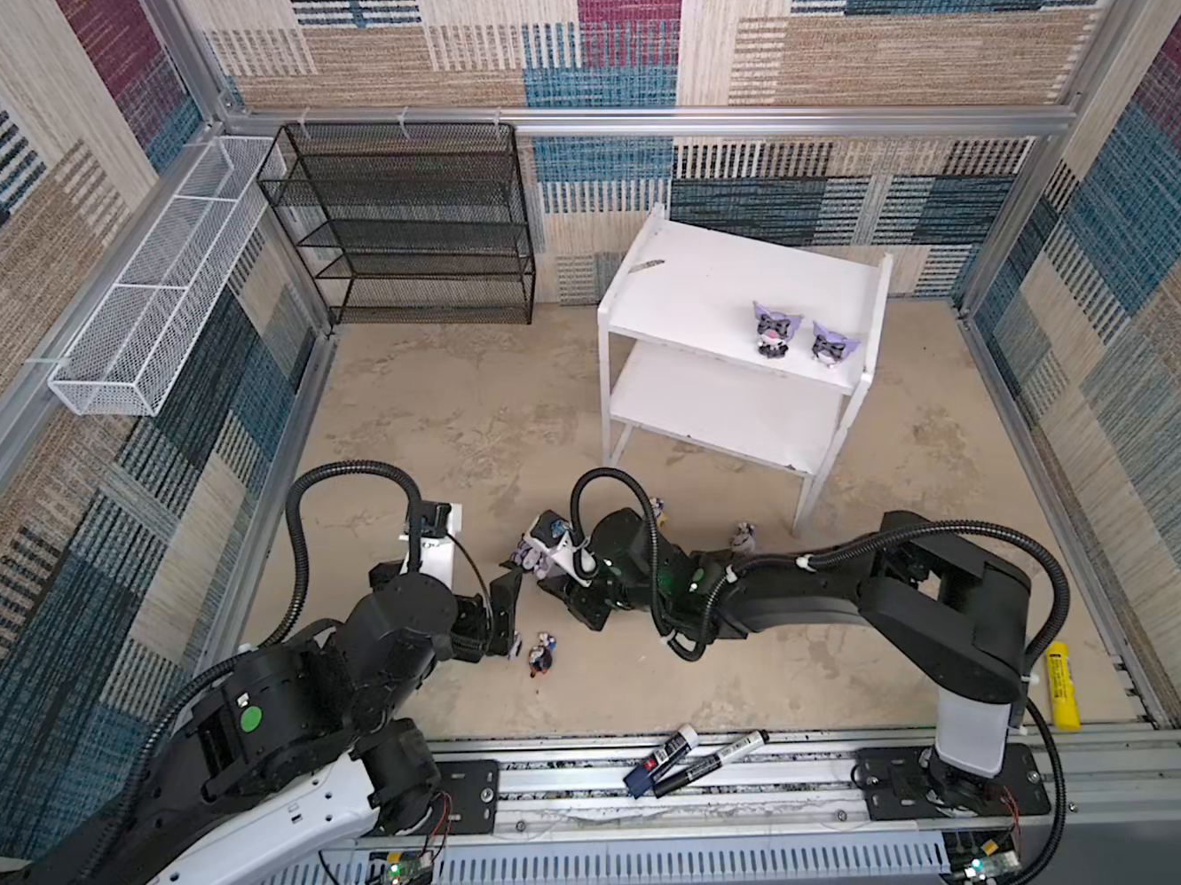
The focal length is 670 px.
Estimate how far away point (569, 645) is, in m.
0.856
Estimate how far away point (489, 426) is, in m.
1.070
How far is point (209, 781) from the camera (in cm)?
43.7
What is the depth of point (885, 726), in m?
0.810
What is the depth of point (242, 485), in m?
1.006
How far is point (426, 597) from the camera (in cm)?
50.4
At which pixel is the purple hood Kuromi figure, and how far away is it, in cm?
(828, 348), 68.0 cm
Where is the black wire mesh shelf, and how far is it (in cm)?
(398, 234), 114.0 cm
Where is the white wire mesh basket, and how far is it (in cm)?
(192, 251), 82.3 cm
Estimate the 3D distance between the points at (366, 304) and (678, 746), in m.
0.908
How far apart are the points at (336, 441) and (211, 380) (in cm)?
20.0
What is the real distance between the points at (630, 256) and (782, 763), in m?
0.622
